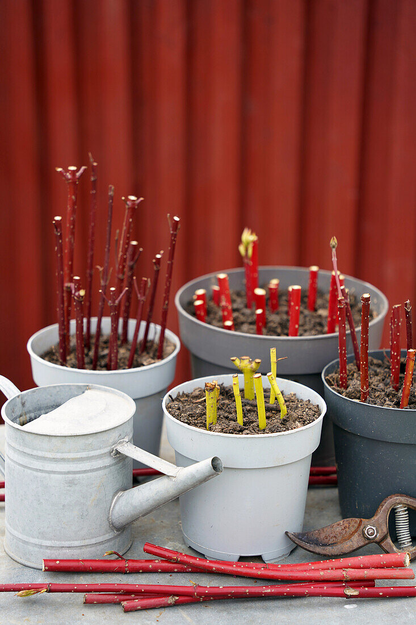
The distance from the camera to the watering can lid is 754 millimeters.
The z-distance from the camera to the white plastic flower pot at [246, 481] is 735 millimeters.
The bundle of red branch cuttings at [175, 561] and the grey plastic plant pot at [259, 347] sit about 216 millimeters from each other.
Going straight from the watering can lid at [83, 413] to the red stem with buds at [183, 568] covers 146 millimeters.
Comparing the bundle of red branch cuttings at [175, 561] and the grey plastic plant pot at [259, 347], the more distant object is the grey plastic plant pot.
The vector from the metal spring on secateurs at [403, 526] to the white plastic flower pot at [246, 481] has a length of 141 millimeters.
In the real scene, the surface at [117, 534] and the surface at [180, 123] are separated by 610 millimeters, point to point.
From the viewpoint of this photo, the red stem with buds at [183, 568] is 737 millimeters away.
